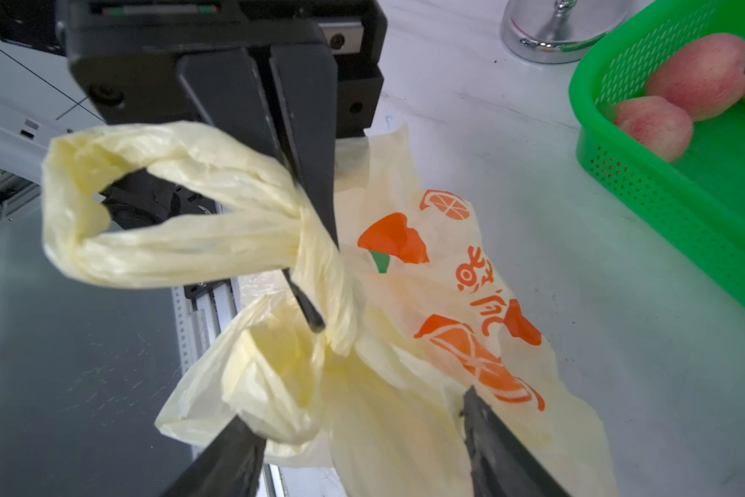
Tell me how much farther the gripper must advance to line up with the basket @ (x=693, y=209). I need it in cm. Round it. Still 14cm.
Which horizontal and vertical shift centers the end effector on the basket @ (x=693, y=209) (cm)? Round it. That's 25cm right and 2cm up.
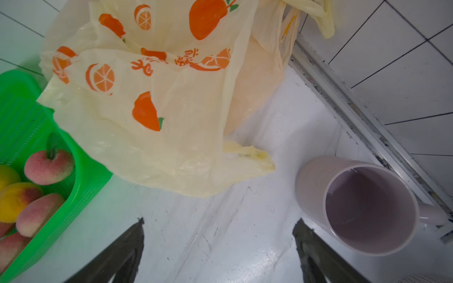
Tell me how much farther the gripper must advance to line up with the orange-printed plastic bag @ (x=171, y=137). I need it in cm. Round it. Still 9cm.
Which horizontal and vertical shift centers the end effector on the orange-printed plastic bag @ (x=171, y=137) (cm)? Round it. That's 5cm left and 1cm up.
